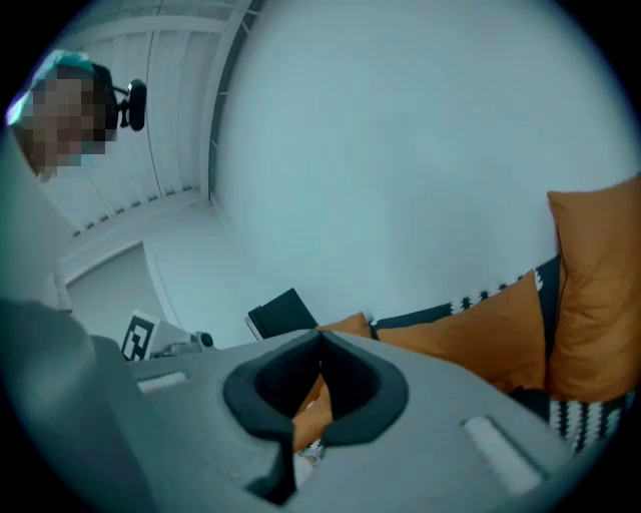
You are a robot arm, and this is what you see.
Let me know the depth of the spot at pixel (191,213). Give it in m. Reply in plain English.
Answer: From where the picture was taken, the spot at pixel (191,213) is about 1.657 m away.
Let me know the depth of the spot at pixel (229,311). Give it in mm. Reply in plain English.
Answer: The z-distance from the camera to the spot at pixel (229,311) is 1515 mm.
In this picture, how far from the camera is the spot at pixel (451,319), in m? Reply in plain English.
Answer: Along the camera's viewing axis, the spot at pixel (451,319) is 0.358 m out.
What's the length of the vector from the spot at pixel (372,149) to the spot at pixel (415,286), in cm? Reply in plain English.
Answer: A straight line from the spot at pixel (372,149) to the spot at pixel (415,286) would be 53.8 cm long.
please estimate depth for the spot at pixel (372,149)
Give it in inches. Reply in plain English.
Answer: From the lens, the spot at pixel (372,149) is about 18.0 in away.
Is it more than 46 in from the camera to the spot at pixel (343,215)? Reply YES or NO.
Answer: NO
